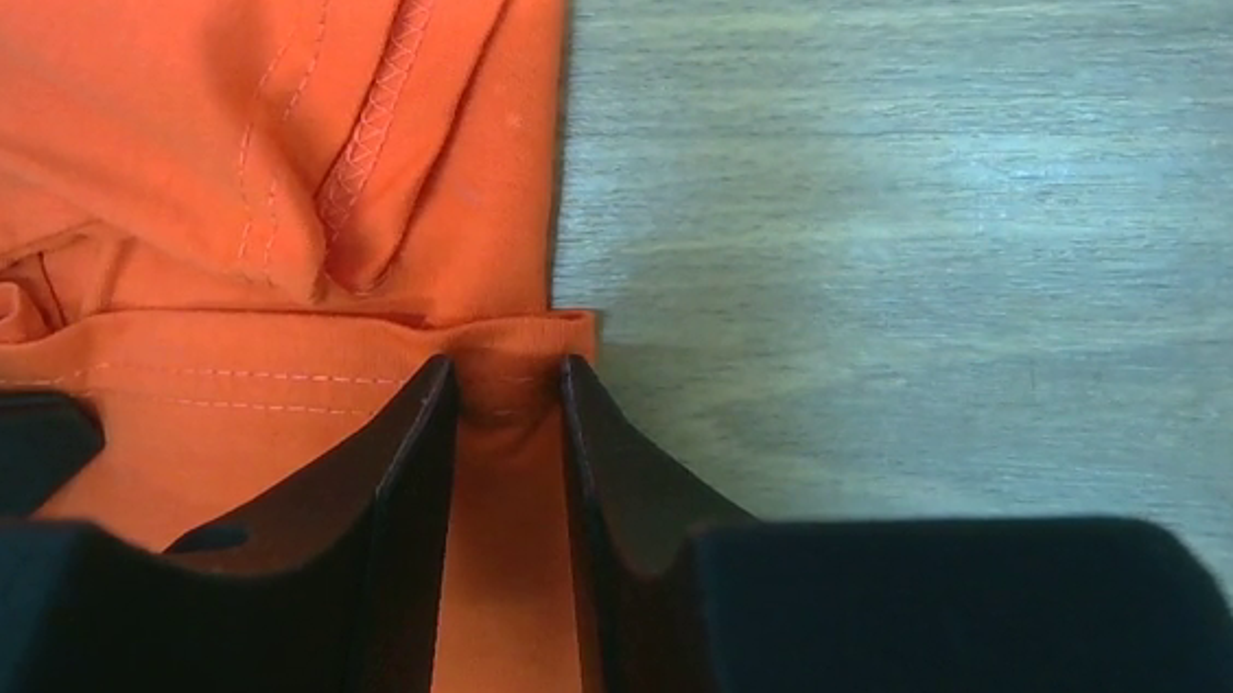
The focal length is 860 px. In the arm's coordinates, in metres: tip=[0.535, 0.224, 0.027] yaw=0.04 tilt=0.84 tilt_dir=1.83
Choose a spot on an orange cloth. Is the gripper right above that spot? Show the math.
Orange cloth: pixel (200, 7)
Where the gripper would land: (504, 375)
Gap right in the image ≈ -0.049 m
Gap up in the image ≈ 0.064 m
Image right, in the arm's axes = (cos(yaw), sin(yaw)) = (cos(0.04), sin(0.04)) = (0.999, 0.040)
Image up, in the arm's axes = (-sin(yaw), cos(yaw)) = (-0.040, 0.999)
Move = gap right * image right + gap up * image up = -0.049 * (0.999, 0.040) + 0.064 * (-0.040, 0.999) = (-0.052, 0.062) m
Goal = tip + move = (0.535, 0.224) + (-0.052, 0.062) = (0.483, 0.286) m
Length of the move = sqrt((-0.052)^2 + 0.062^2) = 0.081 m
Lined up (within 0.02 m)? 0.081 >= 0.02, so no
